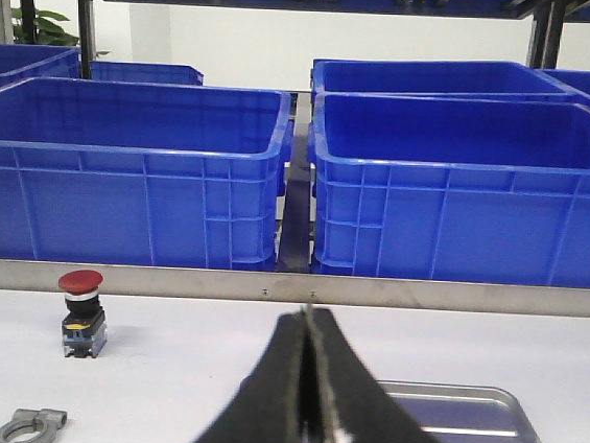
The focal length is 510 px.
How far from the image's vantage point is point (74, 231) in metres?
0.596

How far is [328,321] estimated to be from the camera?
0.106 m

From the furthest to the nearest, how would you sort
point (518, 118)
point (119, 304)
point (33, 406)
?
point (518, 118) → point (119, 304) → point (33, 406)

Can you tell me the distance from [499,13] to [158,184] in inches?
84.01

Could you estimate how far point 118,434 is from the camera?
15.65 inches

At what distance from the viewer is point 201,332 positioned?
0.537 metres

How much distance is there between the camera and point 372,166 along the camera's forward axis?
54.1cm

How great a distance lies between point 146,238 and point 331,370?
1.771 feet

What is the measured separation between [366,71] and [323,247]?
1.989 feet

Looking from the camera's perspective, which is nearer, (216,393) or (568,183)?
(216,393)

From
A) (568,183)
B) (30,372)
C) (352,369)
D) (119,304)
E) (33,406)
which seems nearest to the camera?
(352,369)

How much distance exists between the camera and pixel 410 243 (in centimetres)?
58.6

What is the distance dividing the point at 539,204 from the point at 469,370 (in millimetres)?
197

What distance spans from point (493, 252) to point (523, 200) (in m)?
0.069

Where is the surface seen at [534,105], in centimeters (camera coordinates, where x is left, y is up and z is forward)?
(-37.4, 18.2, 80.4)

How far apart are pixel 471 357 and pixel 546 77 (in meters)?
0.626

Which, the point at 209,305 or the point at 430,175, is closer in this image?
the point at 430,175

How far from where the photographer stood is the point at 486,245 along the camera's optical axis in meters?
0.582

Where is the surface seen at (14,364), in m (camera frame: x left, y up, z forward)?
(0.255, -0.129, 0.475)

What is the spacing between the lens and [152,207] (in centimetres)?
57.6

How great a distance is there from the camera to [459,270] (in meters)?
0.599

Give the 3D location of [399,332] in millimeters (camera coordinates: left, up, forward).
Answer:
(-111, -119, 553)

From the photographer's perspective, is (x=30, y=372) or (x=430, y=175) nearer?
(x=30, y=372)
